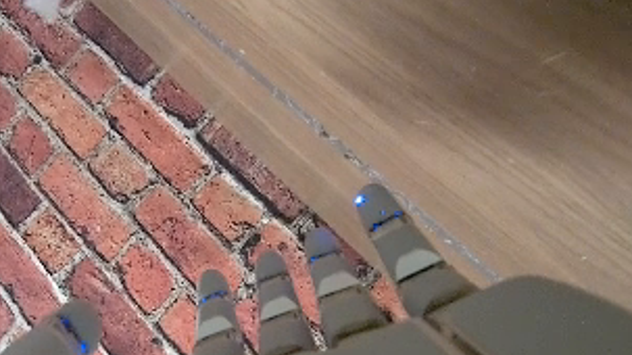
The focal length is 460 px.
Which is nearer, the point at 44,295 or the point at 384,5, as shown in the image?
the point at 384,5

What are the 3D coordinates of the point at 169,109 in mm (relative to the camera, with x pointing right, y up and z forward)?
(-214, 92, 663)

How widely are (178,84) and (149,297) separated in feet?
0.938

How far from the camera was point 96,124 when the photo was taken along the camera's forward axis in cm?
66.0

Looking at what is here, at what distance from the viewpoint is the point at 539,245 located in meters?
0.250

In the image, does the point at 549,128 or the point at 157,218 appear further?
the point at 157,218

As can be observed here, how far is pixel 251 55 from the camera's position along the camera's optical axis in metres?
0.341

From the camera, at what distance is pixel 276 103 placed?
1.255 feet

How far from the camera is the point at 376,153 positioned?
30.9 centimetres

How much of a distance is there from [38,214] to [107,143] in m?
0.144

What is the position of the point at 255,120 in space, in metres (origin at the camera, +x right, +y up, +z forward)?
(-0.063, 0.052, 0.476)

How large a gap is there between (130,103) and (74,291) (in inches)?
10.64

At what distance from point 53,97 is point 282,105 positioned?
0.495 m

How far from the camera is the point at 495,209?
25.5 cm

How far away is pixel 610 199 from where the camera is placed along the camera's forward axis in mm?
189

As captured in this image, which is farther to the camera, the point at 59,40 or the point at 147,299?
the point at 59,40

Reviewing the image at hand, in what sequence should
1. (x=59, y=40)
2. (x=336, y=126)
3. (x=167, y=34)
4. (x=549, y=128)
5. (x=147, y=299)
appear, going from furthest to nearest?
(x=59, y=40) → (x=147, y=299) → (x=167, y=34) → (x=336, y=126) → (x=549, y=128)

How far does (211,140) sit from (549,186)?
498mm

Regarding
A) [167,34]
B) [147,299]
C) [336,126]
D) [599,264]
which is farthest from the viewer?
[147,299]

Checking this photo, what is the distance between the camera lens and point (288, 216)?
0.611 metres

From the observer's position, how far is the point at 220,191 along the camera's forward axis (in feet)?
2.044

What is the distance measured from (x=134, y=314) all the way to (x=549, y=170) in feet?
1.703

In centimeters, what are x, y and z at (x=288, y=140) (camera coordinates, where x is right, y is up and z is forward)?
(-2.8, 3.0, 43.9)
